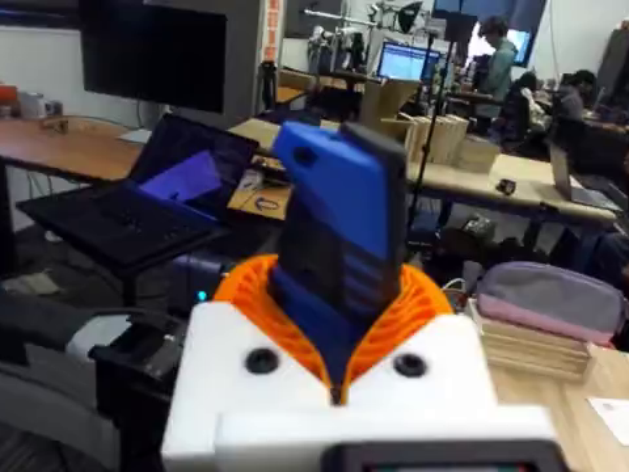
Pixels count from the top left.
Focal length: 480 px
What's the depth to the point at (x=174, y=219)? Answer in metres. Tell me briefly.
Approximately 1.02 metres.
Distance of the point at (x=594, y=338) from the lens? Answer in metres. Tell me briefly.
That's 0.79 metres.
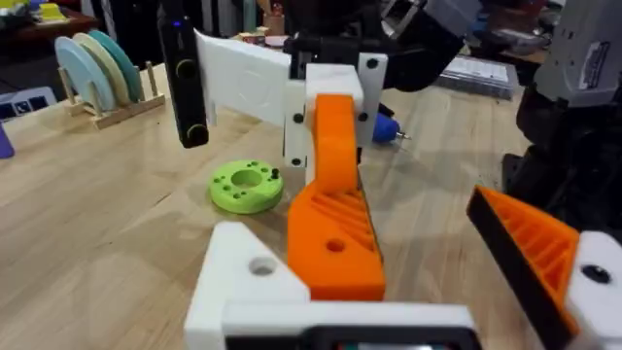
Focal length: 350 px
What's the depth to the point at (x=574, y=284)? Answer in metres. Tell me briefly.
Approximately 0.14 metres.
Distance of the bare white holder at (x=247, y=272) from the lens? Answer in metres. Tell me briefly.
That's 0.12 metres.
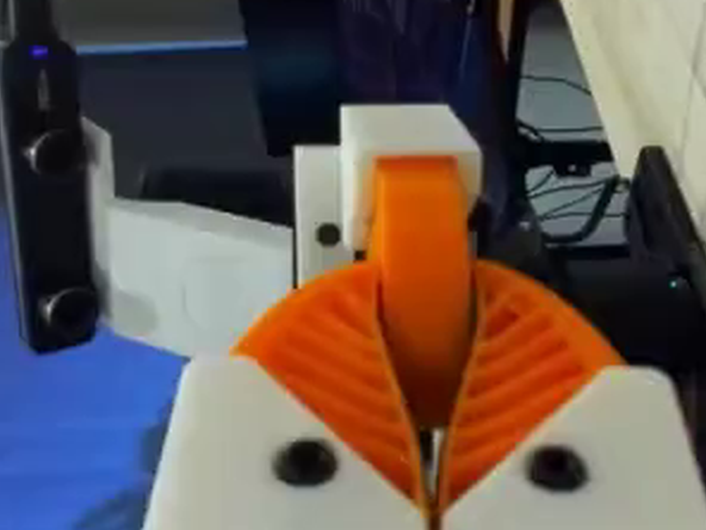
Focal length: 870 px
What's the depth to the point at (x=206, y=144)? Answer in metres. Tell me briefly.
Approximately 3.26 metres.
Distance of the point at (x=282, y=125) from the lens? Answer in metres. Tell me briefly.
That's 2.14 metres.
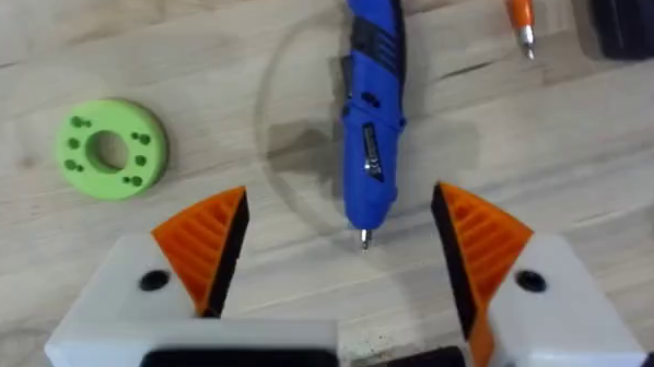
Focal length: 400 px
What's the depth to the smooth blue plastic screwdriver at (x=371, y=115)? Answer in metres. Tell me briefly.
Approximately 0.33 metres.
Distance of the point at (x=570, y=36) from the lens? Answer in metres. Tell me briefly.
That's 0.36 metres.
